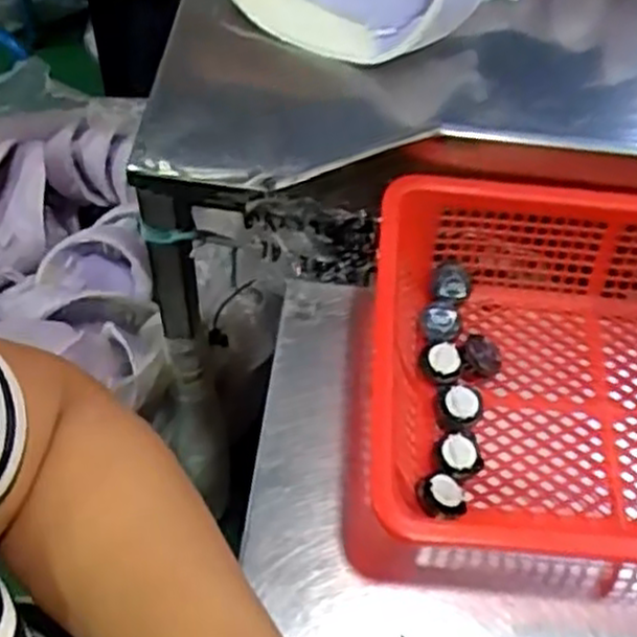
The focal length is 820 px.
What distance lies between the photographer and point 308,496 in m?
0.48

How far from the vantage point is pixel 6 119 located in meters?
1.08

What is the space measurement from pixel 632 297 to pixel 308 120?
334 millimetres

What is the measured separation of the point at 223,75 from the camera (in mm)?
751

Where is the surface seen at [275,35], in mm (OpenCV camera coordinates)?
(-34, -227, 648)

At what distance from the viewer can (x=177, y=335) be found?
778 millimetres

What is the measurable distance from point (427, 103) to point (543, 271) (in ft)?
0.81

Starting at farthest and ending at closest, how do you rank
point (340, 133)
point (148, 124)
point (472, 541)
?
1. point (340, 133)
2. point (148, 124)
3. point (472, 541)

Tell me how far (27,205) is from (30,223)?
0.092ft

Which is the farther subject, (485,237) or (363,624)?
(485,237)

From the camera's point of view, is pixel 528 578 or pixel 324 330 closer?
pixel 528 578

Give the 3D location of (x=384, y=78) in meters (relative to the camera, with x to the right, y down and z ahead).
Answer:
(0.056, -0.205, 0.694)

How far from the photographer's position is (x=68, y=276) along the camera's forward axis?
3.381ft

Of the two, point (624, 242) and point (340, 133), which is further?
point (340, 133)

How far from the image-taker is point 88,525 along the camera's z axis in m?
0.33

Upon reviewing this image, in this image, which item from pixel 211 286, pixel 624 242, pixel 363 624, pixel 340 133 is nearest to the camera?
pixel 363 624

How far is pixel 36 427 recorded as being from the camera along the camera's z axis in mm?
346

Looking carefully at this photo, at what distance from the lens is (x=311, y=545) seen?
46.4 centimetres

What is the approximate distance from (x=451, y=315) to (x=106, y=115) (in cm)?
72.7

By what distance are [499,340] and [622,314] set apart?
9.2 cm

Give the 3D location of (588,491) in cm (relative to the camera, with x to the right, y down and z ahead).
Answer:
(16.0, 10.2, 49.0)

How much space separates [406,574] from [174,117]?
39.9cm

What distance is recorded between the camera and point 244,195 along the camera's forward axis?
58.0 cm
